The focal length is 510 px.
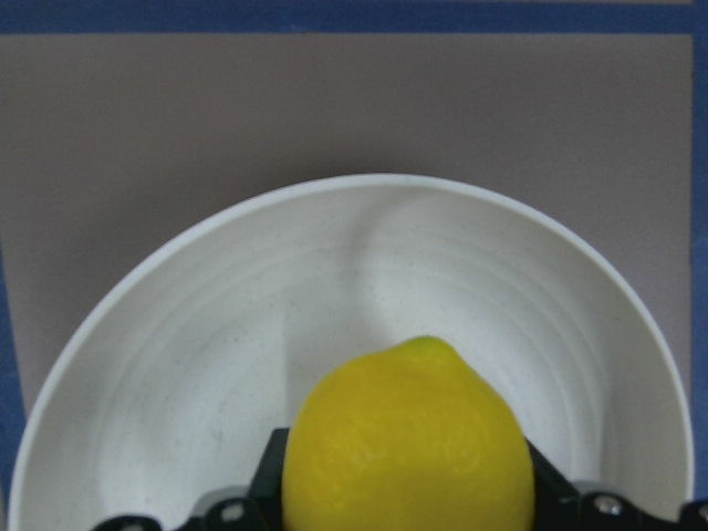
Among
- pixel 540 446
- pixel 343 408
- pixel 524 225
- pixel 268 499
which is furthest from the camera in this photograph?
pixel 540 446

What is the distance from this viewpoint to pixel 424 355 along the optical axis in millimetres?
153

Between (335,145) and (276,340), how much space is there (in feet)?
0.244

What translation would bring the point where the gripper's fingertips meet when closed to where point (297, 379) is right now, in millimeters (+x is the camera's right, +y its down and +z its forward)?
(-34, -15, 32)

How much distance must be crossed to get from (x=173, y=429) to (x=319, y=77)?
0.135 m

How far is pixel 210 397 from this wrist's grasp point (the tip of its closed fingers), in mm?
70

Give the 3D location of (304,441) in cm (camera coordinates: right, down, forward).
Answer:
(-1.4, 4.8, 14.0)

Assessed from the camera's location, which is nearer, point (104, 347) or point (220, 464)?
point (104, 347)

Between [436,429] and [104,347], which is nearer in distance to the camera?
[436,429]

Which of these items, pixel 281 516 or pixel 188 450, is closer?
pixel 281 516

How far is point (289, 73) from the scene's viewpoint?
18.2cm

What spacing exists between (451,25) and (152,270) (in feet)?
0.442

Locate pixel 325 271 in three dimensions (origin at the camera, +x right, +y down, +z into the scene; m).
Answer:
(-0.011, 0.002, 0.188)

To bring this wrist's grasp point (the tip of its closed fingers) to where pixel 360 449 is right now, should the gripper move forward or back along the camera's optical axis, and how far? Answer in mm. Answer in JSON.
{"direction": "back", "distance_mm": 26}

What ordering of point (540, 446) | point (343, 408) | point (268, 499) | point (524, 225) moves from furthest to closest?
point (540, 446) → point (524, 225) → point (343, 408) → point (268, 499)

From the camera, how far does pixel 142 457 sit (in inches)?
6.93

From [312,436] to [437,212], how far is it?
0.087 meters

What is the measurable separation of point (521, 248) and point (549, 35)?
8.0 centimetres

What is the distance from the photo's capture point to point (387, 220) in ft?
0.599

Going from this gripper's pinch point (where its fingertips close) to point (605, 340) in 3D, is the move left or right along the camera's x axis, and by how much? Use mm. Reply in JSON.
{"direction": "right", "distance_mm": 82}

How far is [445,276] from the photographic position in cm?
19.4

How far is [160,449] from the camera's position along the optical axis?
180 mm

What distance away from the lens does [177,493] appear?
0.184 metres

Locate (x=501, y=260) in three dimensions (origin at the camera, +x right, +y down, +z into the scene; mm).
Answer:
(54, -2, 190)

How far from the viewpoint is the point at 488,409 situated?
14.1 cm

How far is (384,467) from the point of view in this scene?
0.132 m

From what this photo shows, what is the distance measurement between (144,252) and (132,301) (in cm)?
2.8
